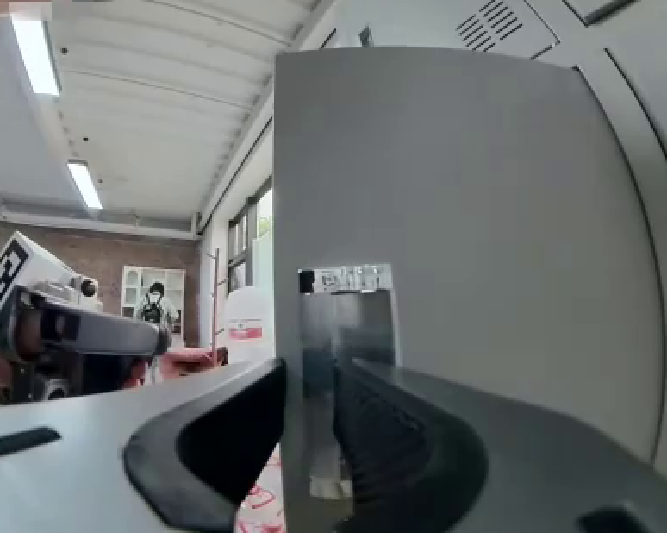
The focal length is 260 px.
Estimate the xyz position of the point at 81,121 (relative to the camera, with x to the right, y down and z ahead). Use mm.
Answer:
(-2354, -1318, 1558)

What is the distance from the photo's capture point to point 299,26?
127.4 cm

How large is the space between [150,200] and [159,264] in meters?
1.099

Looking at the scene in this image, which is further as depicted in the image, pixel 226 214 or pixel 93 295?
pixel 226 214

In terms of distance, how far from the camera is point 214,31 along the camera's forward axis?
118.2 cm

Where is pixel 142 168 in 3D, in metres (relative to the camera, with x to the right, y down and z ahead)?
(-2.322, -1.163, 2.530)

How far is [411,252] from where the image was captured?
0.117m

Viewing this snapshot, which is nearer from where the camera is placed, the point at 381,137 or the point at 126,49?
the point at 381,137

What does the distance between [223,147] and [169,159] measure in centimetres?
70.1

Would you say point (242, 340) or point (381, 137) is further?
point (242, 340)

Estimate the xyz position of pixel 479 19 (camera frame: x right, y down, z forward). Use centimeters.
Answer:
(17.5, -26.6, 20.0)

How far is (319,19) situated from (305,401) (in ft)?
5.731

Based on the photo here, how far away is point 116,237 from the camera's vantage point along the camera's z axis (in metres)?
3.468

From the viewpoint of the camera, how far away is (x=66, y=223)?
9.629 ft

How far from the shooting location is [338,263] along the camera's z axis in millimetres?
120

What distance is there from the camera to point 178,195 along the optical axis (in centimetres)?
338.3

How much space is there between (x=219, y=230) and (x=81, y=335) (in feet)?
13.086

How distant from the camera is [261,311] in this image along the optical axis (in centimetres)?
137.6

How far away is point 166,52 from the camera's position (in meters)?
1.227

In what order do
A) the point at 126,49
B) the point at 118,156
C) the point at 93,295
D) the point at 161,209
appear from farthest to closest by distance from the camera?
the point at 161,209 > the point at 118,156 > the point at 126,49 > the point at 93,295

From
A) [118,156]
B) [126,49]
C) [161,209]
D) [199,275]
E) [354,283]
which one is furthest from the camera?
[199,275]

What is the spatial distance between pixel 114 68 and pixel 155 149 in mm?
1129

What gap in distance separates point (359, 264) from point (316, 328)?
3.5 centimetres
